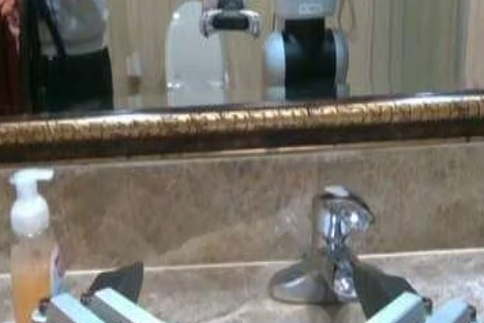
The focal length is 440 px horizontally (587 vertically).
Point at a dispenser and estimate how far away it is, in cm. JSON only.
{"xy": [33, 255], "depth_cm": 41.8}
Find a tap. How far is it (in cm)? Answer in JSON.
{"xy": [330, 250], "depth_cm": 42.6}
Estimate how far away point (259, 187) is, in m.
0.502
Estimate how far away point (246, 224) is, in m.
0.512
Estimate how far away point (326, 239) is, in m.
0.429
